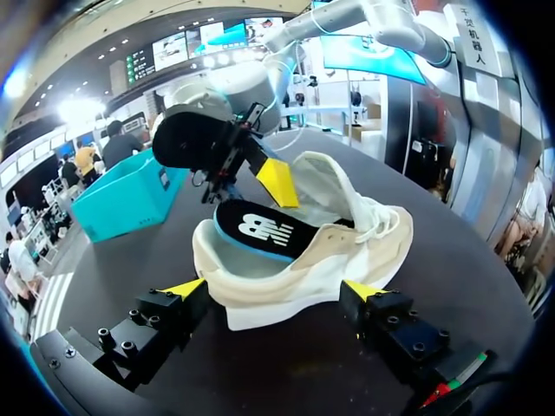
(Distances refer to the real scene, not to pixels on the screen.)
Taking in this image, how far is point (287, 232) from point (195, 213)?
0.310 m

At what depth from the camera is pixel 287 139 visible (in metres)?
0.818

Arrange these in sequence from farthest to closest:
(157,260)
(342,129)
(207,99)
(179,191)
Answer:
(342,129)
(179,191)
(157,260)
(207,99)

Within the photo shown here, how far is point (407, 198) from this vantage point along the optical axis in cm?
33.6

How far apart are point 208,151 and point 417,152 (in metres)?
2.140

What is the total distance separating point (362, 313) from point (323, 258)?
72 millimetres

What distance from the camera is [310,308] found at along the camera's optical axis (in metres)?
0.191

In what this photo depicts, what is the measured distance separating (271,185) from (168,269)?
0.792 ft

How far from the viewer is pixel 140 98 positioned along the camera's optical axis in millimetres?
3891

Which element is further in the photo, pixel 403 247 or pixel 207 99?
pixel 207 99

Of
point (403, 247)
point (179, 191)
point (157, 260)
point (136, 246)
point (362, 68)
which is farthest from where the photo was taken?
point (362, 68)

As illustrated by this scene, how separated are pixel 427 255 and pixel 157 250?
48.4 centimetres

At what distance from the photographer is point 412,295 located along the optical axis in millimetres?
171

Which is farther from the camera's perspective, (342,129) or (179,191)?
(342,129)

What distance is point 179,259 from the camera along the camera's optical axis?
0.278m

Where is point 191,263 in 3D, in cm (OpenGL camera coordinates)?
(-13.7, -8.4, -26.8)

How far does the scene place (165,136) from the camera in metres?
0.142

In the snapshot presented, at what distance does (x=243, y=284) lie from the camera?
135 millimetres

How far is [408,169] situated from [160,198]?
2.211 metres

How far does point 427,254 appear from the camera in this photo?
21.4 centimetres

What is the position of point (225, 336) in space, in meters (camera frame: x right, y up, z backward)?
(-0.058, -0.143, -0.170)

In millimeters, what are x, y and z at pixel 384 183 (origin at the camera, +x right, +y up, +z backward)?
(275, 74, -401)
